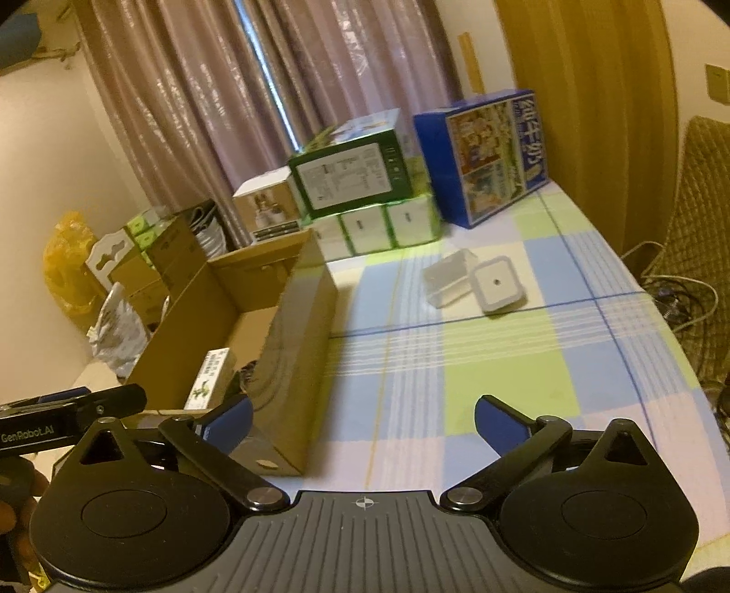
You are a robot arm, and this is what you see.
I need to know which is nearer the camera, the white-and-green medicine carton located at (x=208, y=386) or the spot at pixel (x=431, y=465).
The spot at pixel (x=431, y=465).
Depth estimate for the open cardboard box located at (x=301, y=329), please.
About 41.9 cm.
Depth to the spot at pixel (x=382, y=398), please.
About 40.1 cm.
